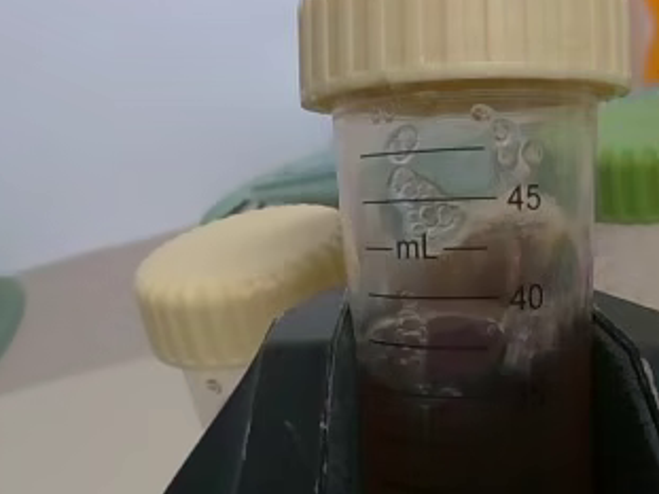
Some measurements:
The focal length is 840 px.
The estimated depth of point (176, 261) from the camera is 13.7 cm.
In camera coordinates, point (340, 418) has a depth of 7.5 cm.
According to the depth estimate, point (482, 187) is 7.7 cm from the camera.
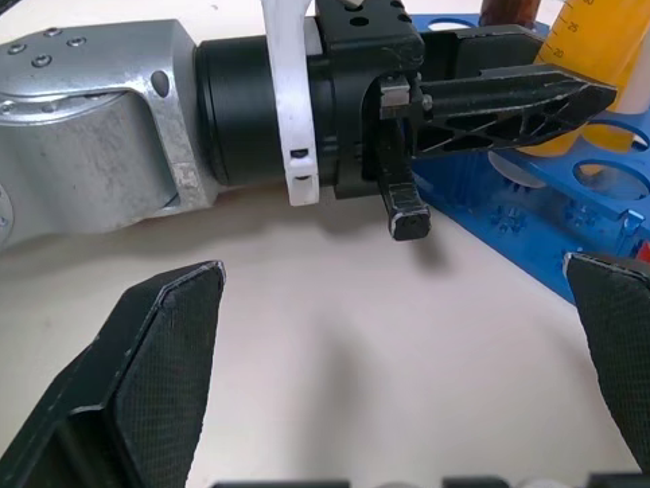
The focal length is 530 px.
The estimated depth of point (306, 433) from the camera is 15.9 cm.
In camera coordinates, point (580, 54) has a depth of 18.0 cm.
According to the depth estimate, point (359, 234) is 23.1 cm from the camera.
